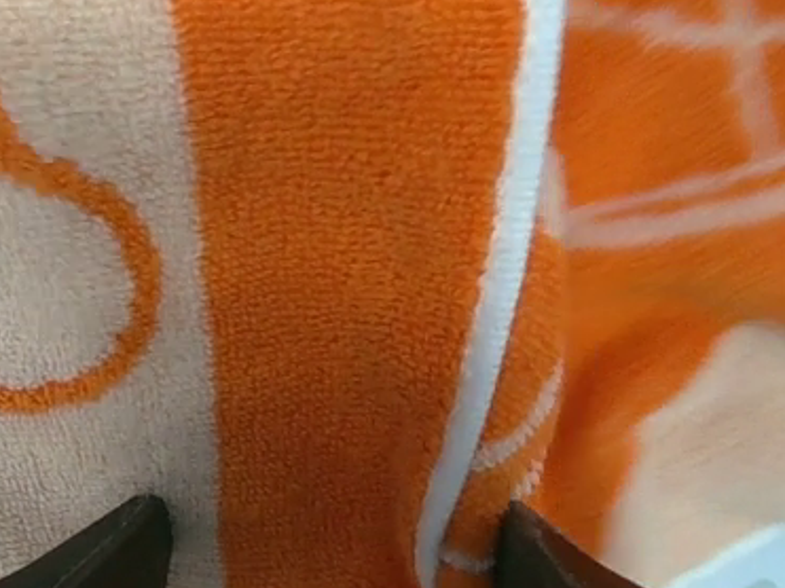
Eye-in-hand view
To line the gripper up with the towel at pixel [345, 210], it needs to move 5 millimetres to the right.
Along where the gripper points, the separation between its tips and the towel at pixel [345, 210] is 18 millimetres.
